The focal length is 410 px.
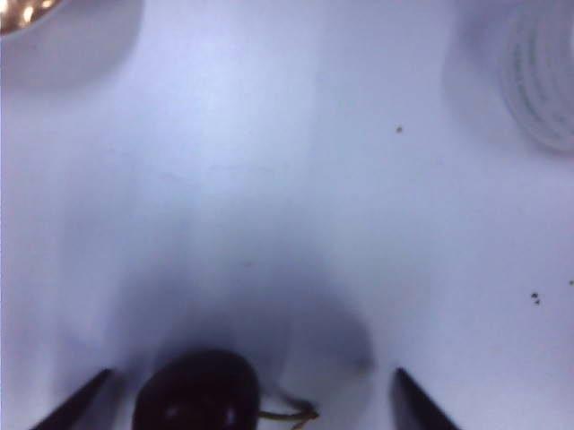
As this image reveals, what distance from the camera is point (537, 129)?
0.11 meters

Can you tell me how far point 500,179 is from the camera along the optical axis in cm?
10.7

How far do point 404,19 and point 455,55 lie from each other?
0.62 inches

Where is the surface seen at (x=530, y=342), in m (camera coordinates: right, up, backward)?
(0.065, -0.035, -0.112)

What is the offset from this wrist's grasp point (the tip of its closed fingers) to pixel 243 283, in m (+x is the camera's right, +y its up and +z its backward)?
(-0.003, 0.019, -0.008)

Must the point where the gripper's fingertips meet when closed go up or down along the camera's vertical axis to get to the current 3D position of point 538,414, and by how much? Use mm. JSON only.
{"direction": "down", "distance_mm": 19}

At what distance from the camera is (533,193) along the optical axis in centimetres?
10.8

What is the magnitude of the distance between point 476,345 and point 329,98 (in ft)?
0.25

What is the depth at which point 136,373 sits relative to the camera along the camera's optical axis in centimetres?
10.2

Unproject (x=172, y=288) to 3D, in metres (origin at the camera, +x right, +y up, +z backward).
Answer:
(-0.030, -0.019, -0.102)

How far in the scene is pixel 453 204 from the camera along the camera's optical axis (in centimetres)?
10.7

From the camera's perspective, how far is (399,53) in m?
0.10

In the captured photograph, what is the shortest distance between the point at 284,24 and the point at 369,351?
0.09 metres

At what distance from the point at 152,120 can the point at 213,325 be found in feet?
0.17

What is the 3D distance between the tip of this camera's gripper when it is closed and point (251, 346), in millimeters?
10

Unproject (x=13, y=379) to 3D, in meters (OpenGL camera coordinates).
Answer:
(-0.068, -0.041, -0.100)

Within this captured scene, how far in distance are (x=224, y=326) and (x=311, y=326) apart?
0.073 feet

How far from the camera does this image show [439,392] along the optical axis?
11.0cm

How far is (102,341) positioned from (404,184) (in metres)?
0.09

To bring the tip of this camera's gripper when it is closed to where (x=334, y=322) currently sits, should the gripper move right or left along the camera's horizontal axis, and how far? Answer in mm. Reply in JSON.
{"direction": "right", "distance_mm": 20}

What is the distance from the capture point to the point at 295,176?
0.336 feet

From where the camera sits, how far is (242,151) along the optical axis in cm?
10.1
